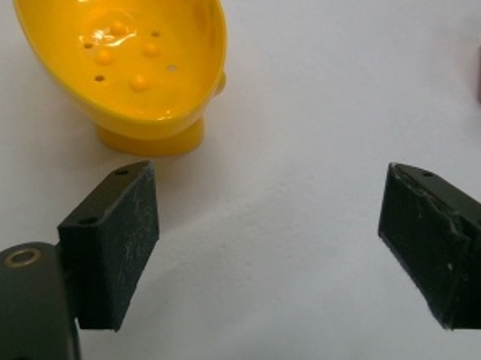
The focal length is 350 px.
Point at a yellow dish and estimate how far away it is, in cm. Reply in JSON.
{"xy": [130, 52], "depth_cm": 16.0}
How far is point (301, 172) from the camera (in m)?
0.176
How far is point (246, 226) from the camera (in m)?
0.157
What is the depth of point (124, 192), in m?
0.086
